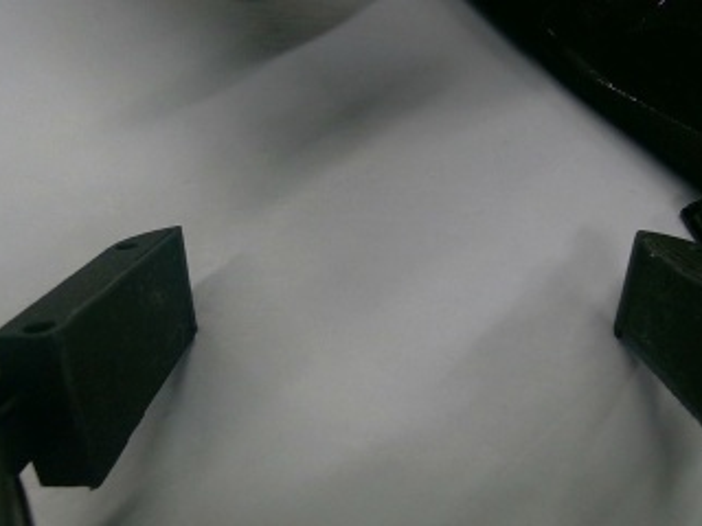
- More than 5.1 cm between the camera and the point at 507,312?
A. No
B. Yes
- B.
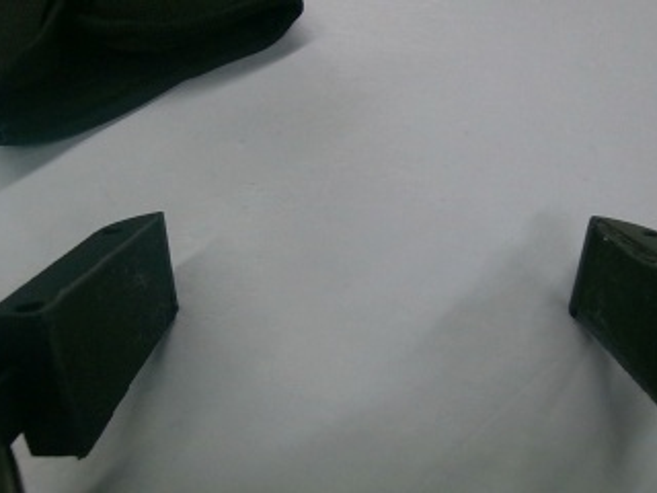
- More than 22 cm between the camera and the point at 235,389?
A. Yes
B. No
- B.
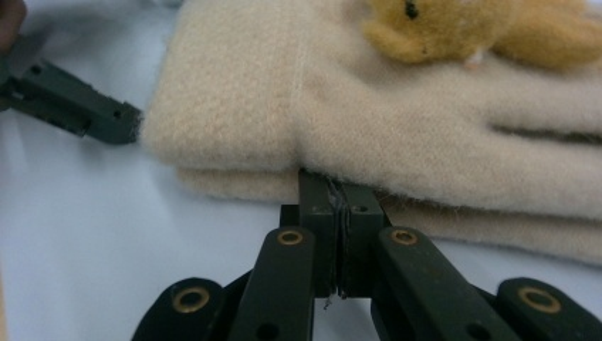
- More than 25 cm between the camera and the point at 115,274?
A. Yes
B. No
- B.
